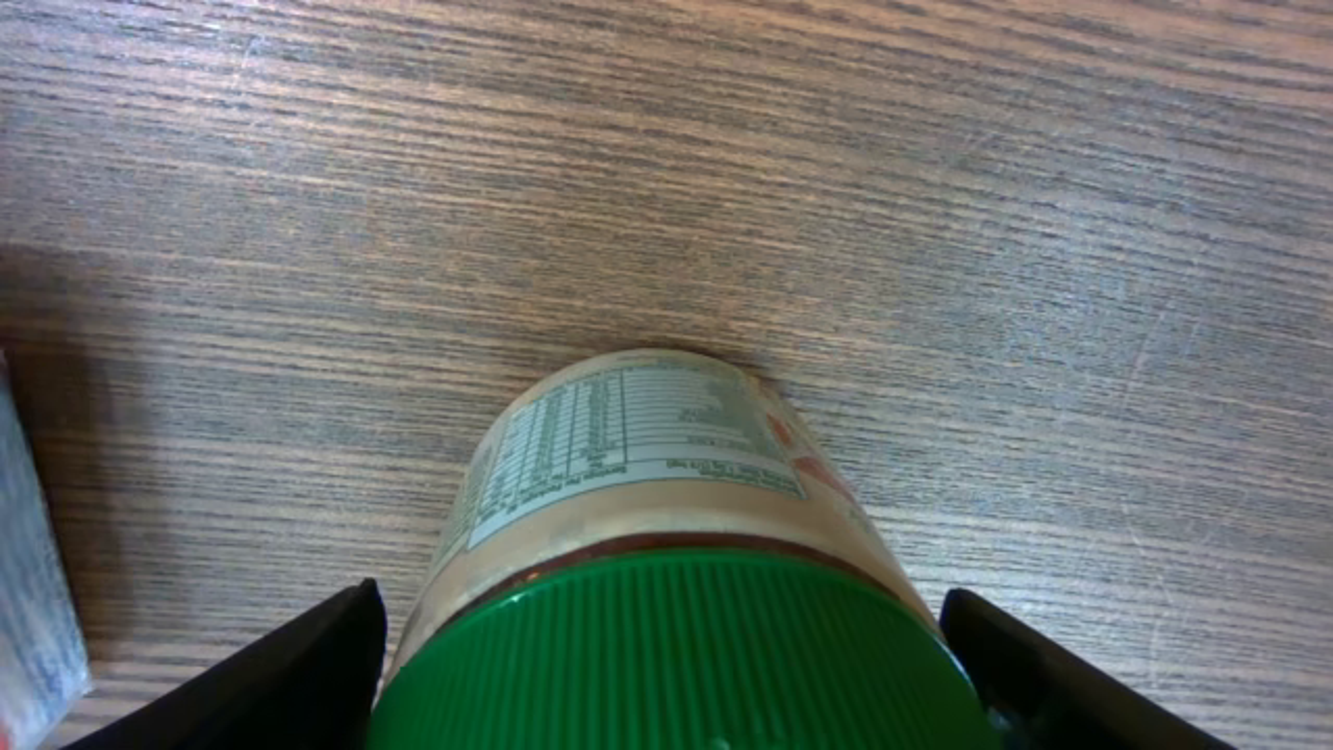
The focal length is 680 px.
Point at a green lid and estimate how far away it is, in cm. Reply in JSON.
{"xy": [669, 648], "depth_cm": 5.7}
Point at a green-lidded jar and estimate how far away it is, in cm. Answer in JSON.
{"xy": [669, 605], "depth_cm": 6.0}
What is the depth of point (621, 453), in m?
0.082
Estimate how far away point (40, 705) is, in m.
0.121
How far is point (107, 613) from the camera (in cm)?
13.1
